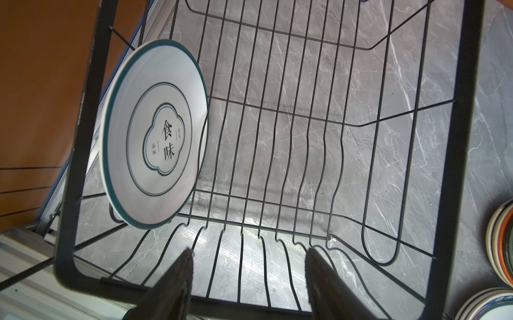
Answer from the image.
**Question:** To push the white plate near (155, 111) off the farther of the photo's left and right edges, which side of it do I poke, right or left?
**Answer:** left

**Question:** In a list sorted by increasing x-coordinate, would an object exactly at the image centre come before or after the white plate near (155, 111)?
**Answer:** after

